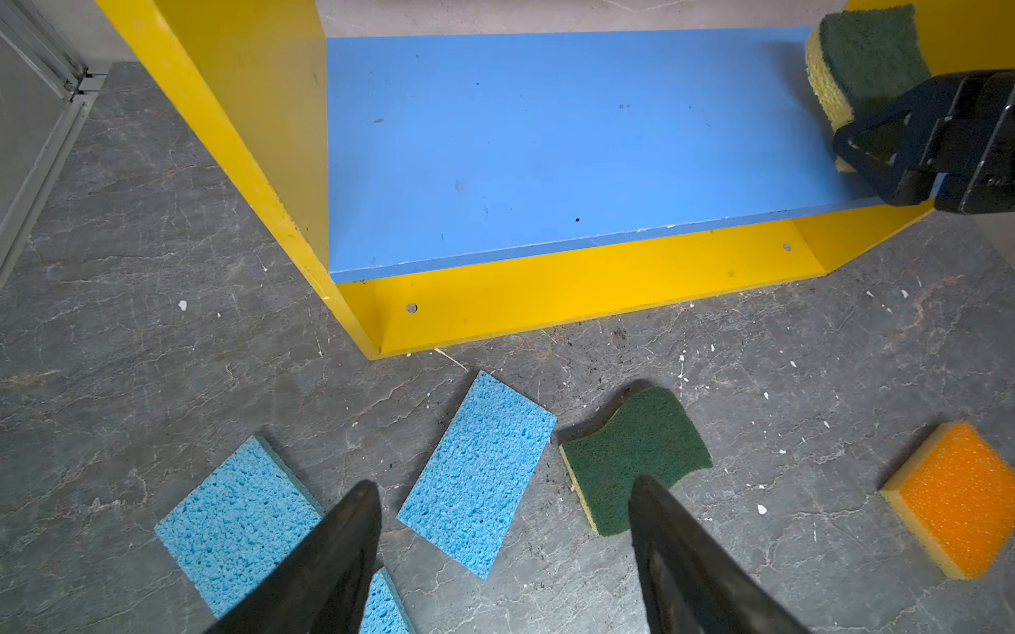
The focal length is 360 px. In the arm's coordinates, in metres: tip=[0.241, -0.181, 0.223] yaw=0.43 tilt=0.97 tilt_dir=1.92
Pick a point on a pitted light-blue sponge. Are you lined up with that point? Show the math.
Pitted light-blue sponge: pixel (463, 500)
Where the gripper would land if lowered straight down: (477, 507)
Gap right in the picture ≈ -0.010 m
Gap up in the picture ≈ 0.004 m
Picture right, in the arm's axes = (cos(yaw), sin(yaw)) = (cos(0.43), sin(0.43)) = (0.909, 0.417)
Picture up, in the arm's axes = (-sin(yaw), cos(yaw)) = (-0.417, 0.909)
Move = gap right × picture right + gap up × picture up = -0.010 × (0.909, 0.417) + 0.004 × (-0.417, 0.909) = (-0.011, -0.001) m
New position = tip + move = (0.241, -0.181) + (-0.011, -0.001) = (0.230, -0.182) m
Distance to move = √((-0.011)² + (-0.001)²) = 0.011 m
Lined up (within 0.02 m)? 0.011 < 0.02, so yes
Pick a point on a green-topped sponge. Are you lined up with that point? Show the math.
Green-topped sponge: pixel (650, 441)
Where the gripper would land if lowered straight down: (477, 507)
Gap right in the picture ≈ 0.139 m
Gap up in the picture ≈ 0.043 m
Picture right, in the arm's axes = (cos(yaw), sin(yaw)) = (cos(0.43), sin(0.43)) = (0.909, 0.417)
Picture up, in the arm's axes = (-sin(yaw), cos(yaw)) = (-0.417, 0.909)
Move = gap right × picture right + gap up × picture up = 0.139 × (0.909, 0.417) + 0.043 × (-0.417, 0.909) = (0.108, 0.097) m
New position = tip + move = (0.241, -0.181) + (0.108, 0.097) = (0.349, -0.084) m
Distance to move = √(0.108² + 0.097²) = 0.145 m
Lined up (within 0.02 m)? 0.145 ≥ 0.02, so no
